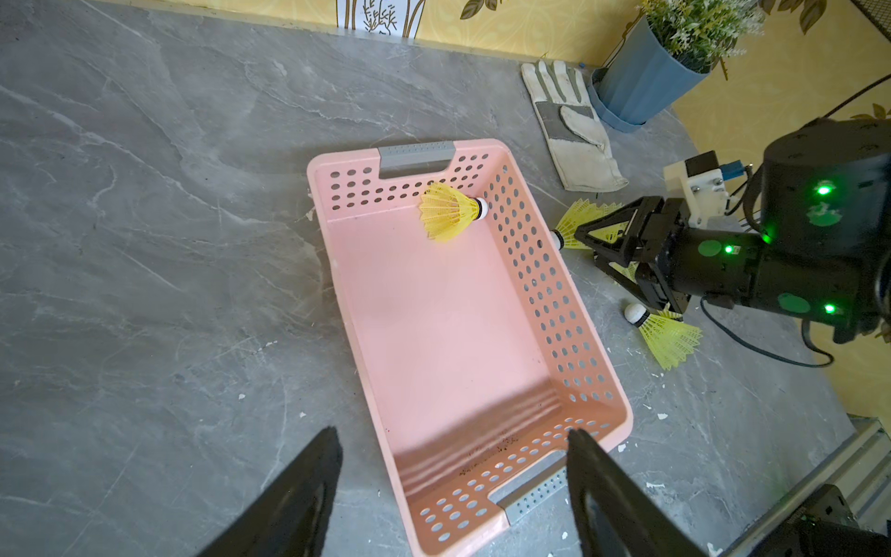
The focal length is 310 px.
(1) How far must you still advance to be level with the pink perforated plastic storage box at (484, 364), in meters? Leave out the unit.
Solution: 0.191
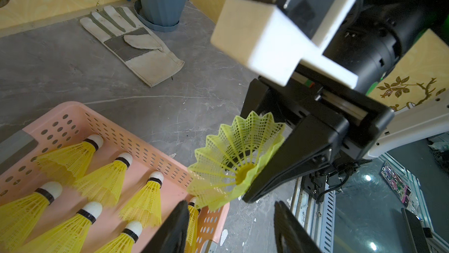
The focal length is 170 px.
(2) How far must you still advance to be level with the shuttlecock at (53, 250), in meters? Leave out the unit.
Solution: 0.048
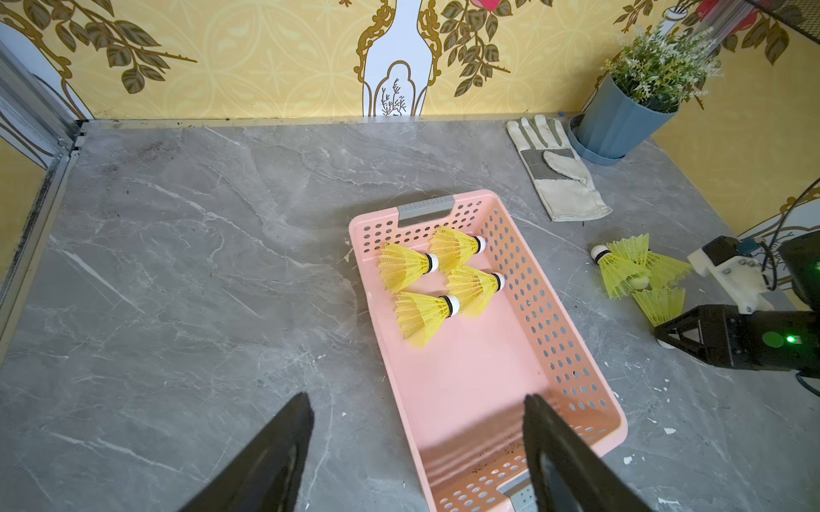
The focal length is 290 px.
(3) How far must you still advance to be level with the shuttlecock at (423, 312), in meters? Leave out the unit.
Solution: 0.200
